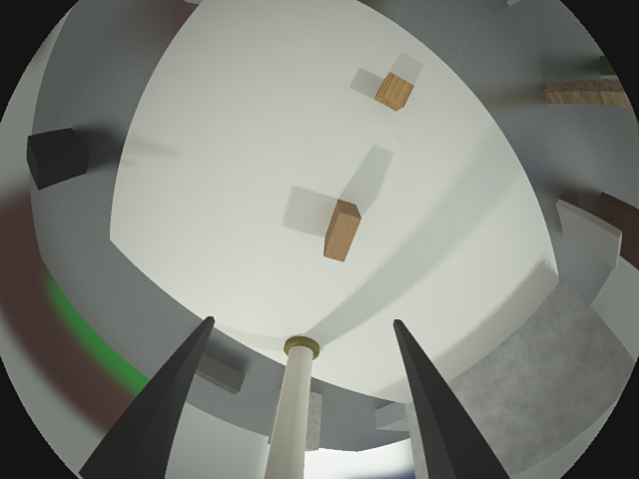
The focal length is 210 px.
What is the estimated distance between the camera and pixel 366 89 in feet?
0.850

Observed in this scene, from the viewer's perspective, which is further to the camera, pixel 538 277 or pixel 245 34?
pixel 538 277

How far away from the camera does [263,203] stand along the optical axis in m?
0.344

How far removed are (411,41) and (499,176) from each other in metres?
0.291

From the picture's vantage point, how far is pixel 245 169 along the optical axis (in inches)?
12.66

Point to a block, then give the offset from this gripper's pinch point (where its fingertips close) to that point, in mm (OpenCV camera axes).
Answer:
(393,92), offset (110, -242, 128)

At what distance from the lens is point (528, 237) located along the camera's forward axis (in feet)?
1.084

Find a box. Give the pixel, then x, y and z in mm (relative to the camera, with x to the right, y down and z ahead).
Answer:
[341, 231], at (30, -11, 280)

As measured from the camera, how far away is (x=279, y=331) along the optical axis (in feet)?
1.548

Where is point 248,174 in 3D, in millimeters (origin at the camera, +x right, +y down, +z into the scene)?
(-118, -108, 325)

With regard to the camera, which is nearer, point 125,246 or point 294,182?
point 294,182

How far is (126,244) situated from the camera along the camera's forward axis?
407 mm

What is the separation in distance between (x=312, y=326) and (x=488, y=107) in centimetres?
124.9

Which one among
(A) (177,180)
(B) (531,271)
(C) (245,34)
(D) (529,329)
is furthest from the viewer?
(D) (529,329)

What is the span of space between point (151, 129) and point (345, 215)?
41.9 centimetres

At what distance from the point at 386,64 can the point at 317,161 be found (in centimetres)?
20.0

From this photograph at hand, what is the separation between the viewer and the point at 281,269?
0.396 m

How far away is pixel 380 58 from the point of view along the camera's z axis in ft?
0.766

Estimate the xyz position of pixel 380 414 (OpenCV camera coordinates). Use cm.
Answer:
(71.4, 203.9, 179.3)
